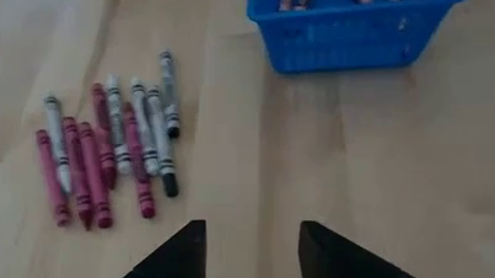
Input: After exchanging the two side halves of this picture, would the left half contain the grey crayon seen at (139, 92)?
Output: no
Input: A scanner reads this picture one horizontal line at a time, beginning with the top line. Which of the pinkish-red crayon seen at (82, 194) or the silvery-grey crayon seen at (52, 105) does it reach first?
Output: the silvery-grey crayon
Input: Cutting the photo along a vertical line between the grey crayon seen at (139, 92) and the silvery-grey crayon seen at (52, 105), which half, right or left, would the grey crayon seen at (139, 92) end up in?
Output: right
